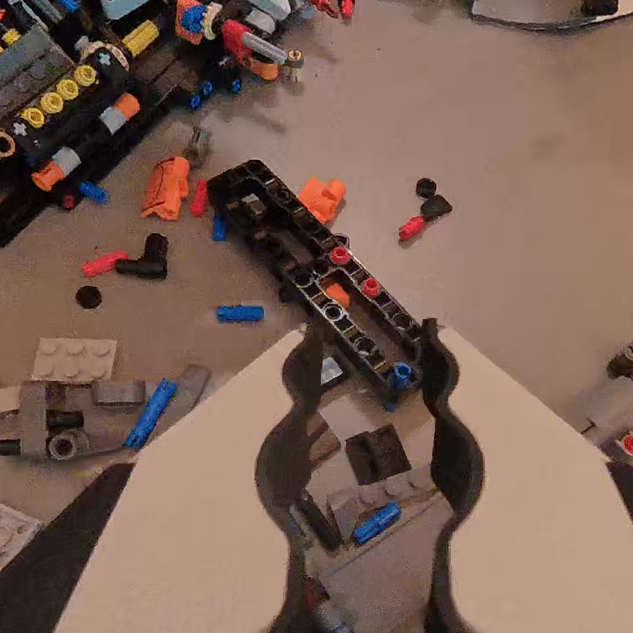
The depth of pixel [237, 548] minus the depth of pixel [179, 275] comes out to -6 in.
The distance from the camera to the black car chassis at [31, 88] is 10 in.
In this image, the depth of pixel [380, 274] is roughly 9 in.
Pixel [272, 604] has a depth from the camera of 3 in.
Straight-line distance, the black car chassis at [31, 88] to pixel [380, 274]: 5 in.
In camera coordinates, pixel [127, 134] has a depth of 10 in.
